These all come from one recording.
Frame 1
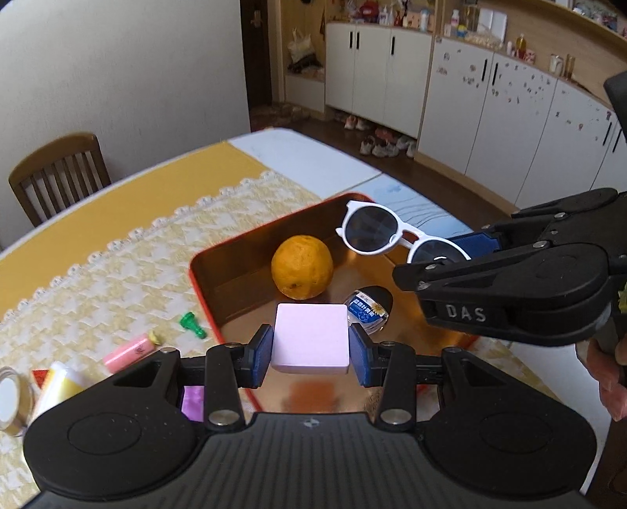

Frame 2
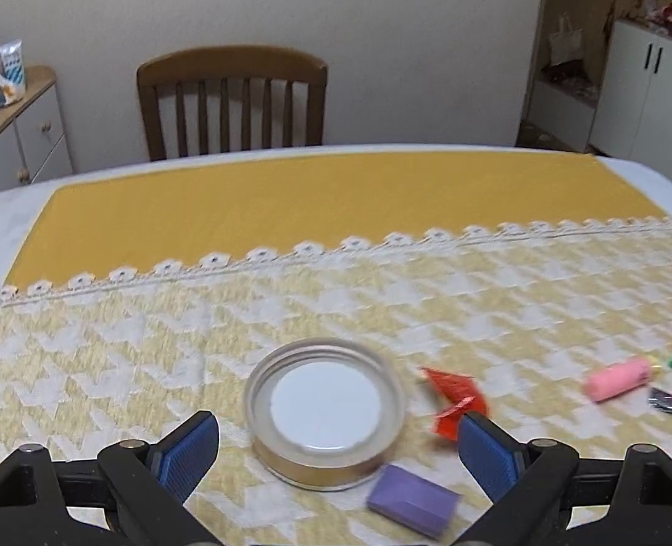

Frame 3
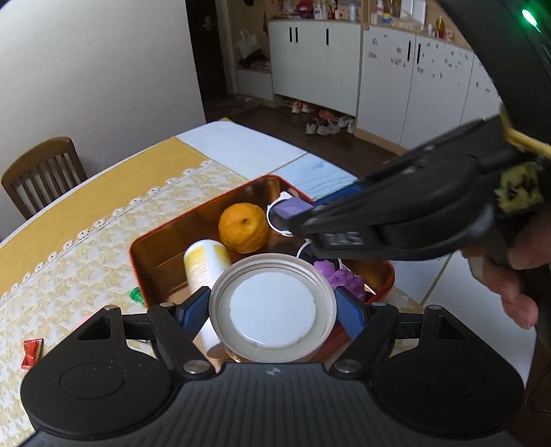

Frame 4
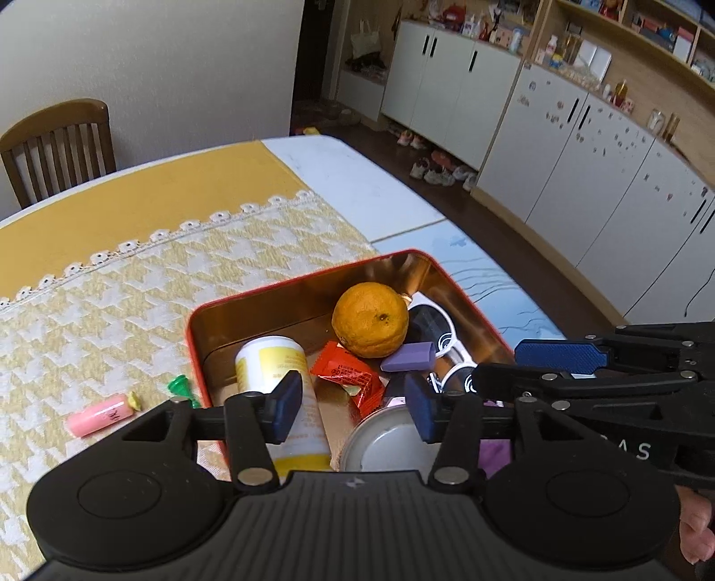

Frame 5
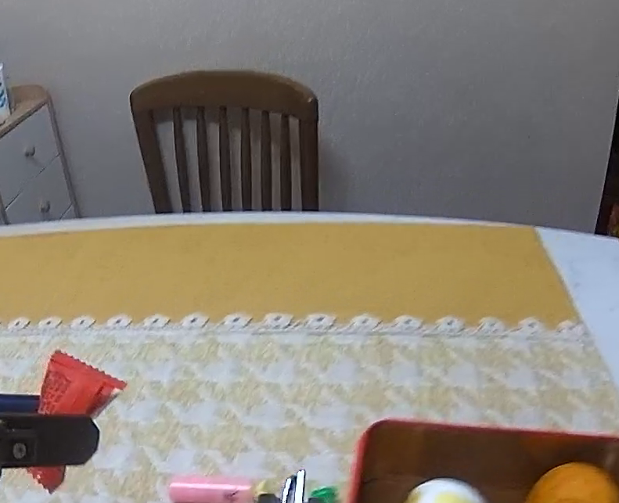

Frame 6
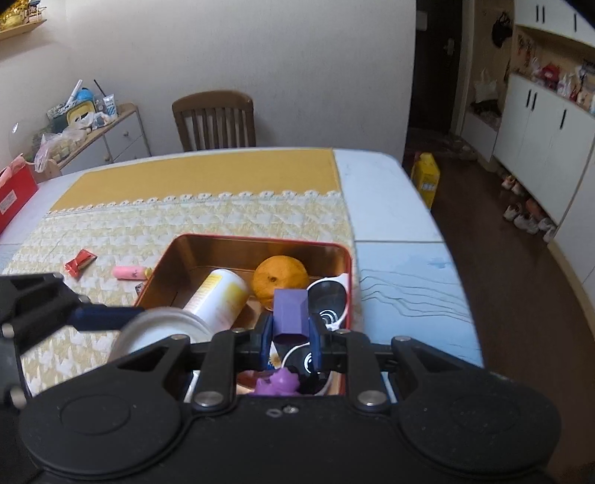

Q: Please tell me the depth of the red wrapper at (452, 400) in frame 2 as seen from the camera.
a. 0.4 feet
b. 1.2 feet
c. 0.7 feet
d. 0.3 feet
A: c. 0.7 feet
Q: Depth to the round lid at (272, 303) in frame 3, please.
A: 0.5 feet
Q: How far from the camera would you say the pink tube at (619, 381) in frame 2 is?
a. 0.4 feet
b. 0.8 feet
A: b. 0.8 feet
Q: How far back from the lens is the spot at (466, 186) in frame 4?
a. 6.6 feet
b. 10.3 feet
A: a. 6.6 feet
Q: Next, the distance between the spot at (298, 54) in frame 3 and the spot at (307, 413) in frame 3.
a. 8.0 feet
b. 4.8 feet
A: a. 8.0 feet
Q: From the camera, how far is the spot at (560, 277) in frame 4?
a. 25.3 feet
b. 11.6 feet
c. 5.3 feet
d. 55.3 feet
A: c. 5.3 feet
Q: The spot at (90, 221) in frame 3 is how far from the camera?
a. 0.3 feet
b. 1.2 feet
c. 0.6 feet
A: b. 1.2 feet
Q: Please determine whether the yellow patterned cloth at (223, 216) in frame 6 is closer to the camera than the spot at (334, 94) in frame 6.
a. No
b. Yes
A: b. Yes
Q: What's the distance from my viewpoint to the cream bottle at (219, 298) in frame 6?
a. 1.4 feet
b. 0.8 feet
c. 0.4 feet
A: b. 0.8 feet
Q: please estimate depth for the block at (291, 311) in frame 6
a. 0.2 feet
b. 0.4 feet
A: b. 0.4 feet
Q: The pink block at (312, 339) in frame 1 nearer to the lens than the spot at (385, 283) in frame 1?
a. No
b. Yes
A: b. Yes
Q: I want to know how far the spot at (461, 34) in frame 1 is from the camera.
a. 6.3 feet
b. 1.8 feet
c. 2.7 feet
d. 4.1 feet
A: d. 4.1 feet
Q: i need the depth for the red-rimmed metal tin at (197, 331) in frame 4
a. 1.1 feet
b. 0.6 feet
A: b. 0.6 feet
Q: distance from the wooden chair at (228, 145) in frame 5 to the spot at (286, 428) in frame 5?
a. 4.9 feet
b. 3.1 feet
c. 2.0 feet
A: b. 3.1 feet
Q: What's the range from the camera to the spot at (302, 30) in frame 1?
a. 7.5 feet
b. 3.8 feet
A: a. 7.5 feet
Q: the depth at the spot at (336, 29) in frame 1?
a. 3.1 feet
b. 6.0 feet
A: b. 6.0 feet
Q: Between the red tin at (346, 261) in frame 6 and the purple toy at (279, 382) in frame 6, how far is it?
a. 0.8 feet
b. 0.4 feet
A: b. 0.4 feet
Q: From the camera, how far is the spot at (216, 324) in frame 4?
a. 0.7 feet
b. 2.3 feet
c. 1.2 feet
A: a. 0.7 feet
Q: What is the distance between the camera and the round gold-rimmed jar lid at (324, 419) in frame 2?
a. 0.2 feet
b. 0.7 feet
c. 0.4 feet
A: b. 0.7 feet
